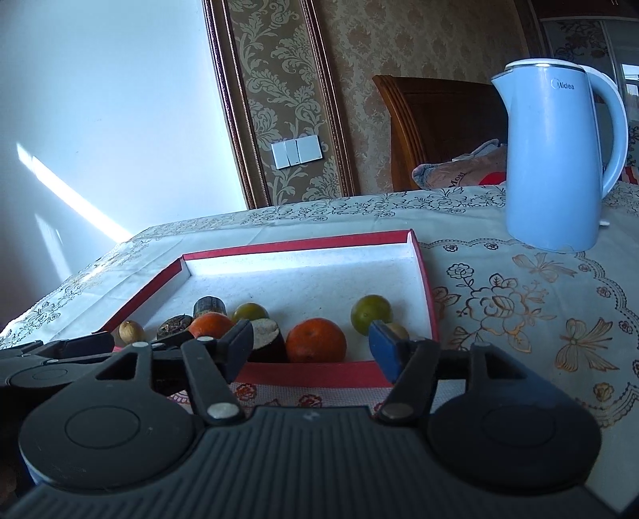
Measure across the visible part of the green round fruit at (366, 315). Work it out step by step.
Actual size ≈ 3.3 cm
Endpoints: (352, 324), (388, 302)
Size in pixels = √((388 − 352)² + (324 − 302)²) = 42 px
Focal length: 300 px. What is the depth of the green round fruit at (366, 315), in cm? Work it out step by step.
Depth = focal length × actual size / size in pixels = 300 × 3.3 / 42 = 23.6 cm
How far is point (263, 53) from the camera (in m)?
0.838
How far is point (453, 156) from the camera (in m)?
1.198
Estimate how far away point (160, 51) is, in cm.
73.8
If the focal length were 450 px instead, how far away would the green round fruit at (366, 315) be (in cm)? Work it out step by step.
Depth = focal length × actual size / size in pixels = 450 × 3.3 / 42 = 35.4 cm
